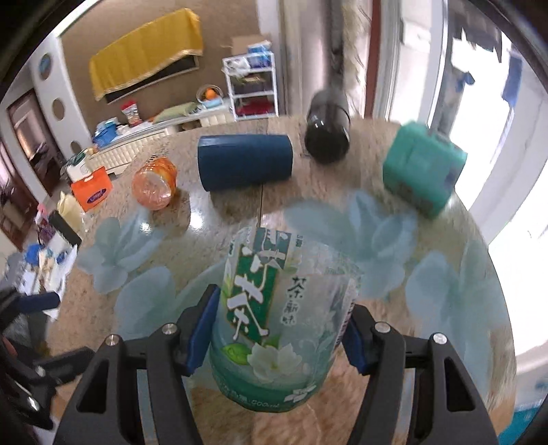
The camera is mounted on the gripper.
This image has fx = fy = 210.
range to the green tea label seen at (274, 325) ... 7 cm
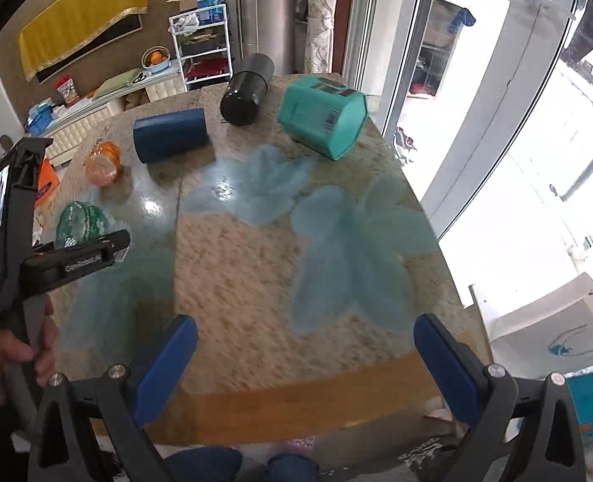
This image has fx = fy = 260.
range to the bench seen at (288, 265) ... 28 cm
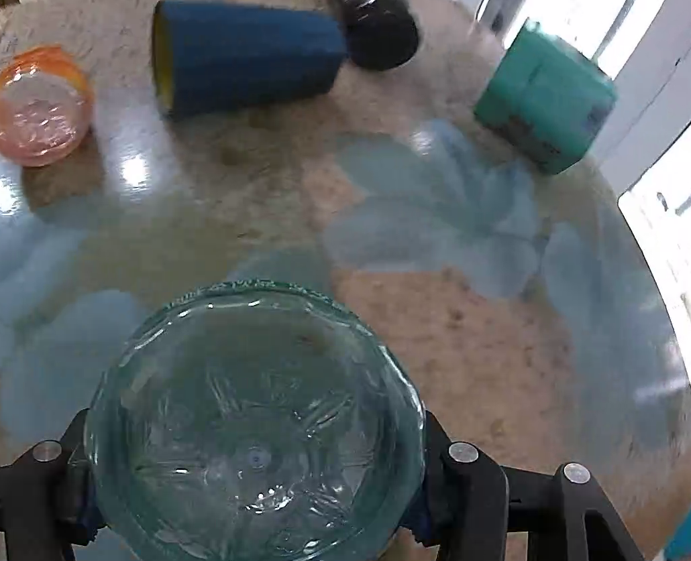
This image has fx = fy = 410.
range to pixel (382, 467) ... 7 cm
